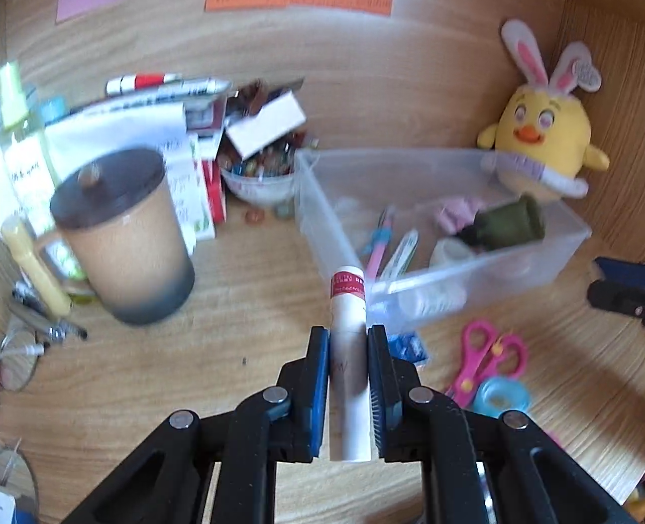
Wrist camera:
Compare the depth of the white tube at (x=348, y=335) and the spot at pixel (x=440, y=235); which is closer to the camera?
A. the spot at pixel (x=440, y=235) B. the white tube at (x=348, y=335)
B. the white tube at (x=348, y=335)
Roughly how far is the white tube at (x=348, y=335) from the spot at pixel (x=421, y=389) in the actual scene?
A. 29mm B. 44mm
B. 44mm
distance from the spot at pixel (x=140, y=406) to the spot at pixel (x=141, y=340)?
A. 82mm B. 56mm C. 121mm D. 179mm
B. 56mm
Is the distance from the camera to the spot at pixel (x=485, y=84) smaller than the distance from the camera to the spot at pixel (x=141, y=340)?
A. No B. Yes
A. No
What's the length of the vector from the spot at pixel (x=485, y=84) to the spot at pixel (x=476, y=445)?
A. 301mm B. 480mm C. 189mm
B. 480mm
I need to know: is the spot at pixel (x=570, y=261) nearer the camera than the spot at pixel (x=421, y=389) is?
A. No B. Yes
A. No
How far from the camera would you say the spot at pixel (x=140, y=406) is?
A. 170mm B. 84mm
A. 170mm
